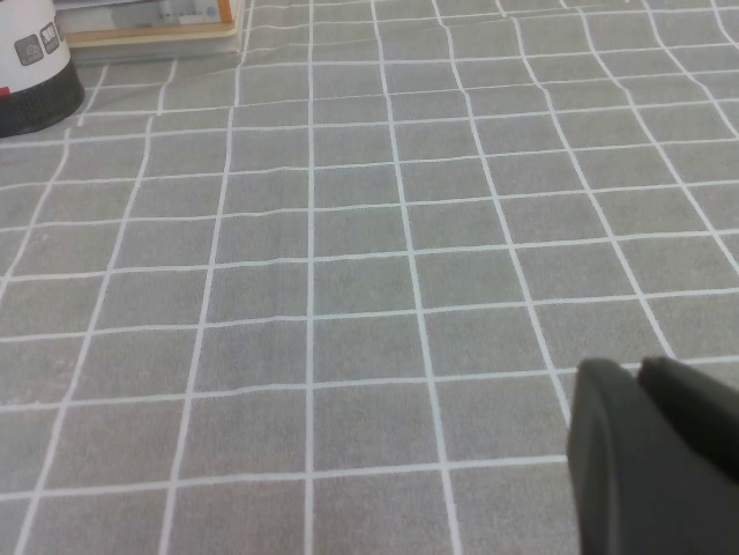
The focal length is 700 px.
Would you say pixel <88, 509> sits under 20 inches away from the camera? yes
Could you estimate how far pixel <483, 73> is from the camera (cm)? 46.0 centimetres
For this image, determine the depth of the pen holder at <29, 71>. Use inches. 16.5 inches
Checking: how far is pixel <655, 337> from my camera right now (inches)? 11.3 inches
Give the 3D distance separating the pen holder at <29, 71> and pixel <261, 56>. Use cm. 15.3 centimetres
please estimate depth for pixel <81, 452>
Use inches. 10.3 inches
